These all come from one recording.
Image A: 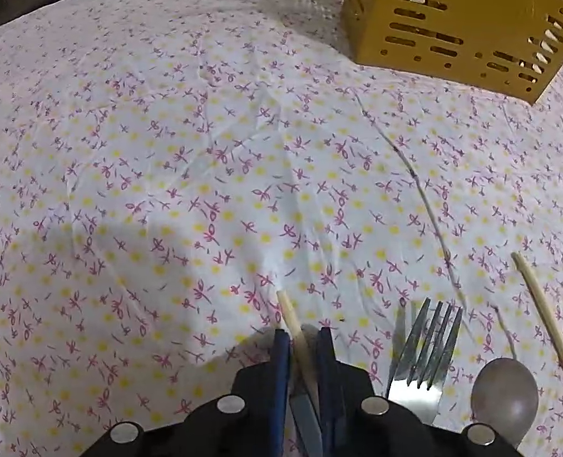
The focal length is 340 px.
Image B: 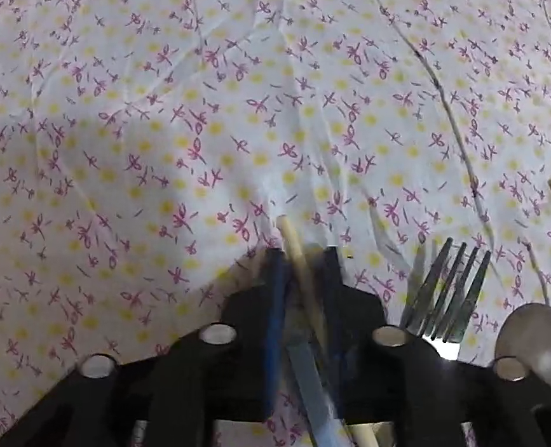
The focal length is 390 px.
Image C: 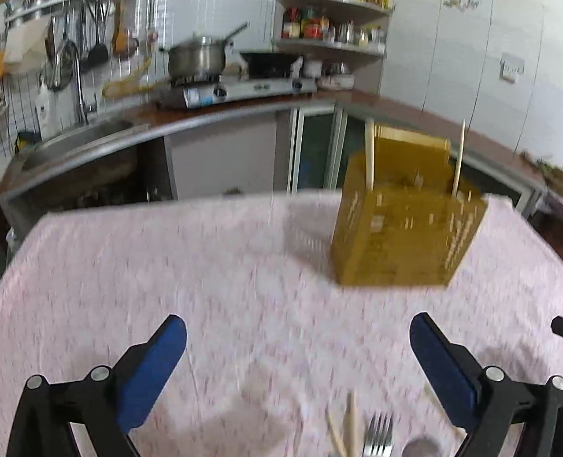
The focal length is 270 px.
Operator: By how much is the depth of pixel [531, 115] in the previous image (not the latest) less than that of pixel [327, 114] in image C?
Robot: 1.185 m.
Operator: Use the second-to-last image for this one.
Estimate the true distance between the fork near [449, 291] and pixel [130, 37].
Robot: 0.159 m.
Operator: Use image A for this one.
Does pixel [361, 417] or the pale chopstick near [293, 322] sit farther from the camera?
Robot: The pale chopstick near [293, 322].
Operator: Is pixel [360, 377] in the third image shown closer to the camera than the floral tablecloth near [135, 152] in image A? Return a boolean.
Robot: False
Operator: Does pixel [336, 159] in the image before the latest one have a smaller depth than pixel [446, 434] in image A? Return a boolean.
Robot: False
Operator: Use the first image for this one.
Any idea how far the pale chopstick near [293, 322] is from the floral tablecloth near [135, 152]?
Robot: 0.110 m.
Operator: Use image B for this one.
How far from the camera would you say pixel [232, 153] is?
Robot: 0.134 m.
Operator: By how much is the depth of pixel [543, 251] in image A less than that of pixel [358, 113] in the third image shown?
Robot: 1.112 m.
